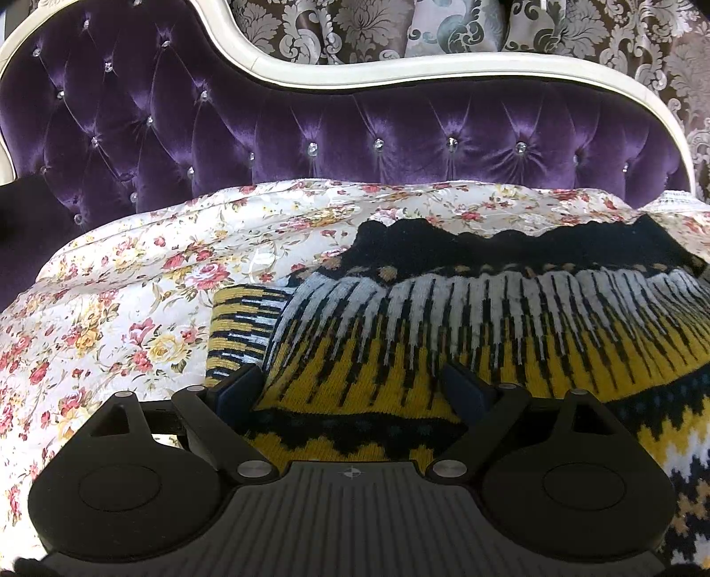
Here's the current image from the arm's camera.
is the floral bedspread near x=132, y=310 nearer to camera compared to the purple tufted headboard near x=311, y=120 yes
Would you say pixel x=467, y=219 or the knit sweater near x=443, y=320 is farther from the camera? pixel x=467, y=219
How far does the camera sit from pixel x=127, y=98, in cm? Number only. 33.7
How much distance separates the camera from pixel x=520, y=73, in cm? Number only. 31.5
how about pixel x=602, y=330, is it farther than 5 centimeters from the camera yes
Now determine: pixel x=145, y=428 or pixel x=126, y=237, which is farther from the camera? pixel x=126, y=237
